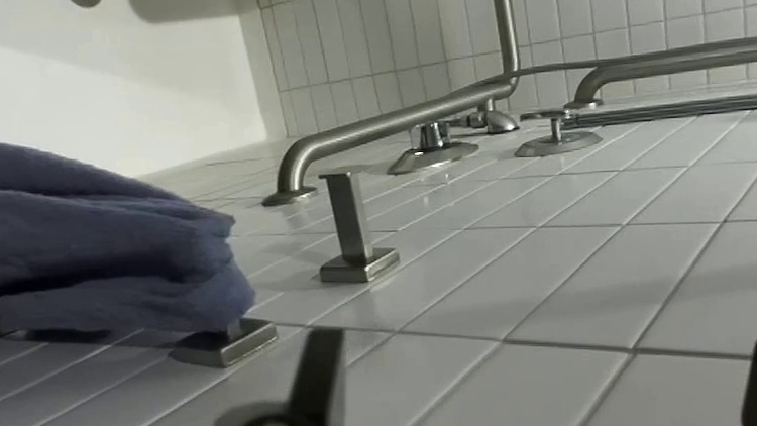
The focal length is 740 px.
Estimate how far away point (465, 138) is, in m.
1.29
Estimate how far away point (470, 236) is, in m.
0.63
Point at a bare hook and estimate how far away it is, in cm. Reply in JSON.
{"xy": [352, 219], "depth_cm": 55.2}
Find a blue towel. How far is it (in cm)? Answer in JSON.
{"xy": [9, 230], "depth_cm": 51.2}
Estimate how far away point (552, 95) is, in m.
1.51
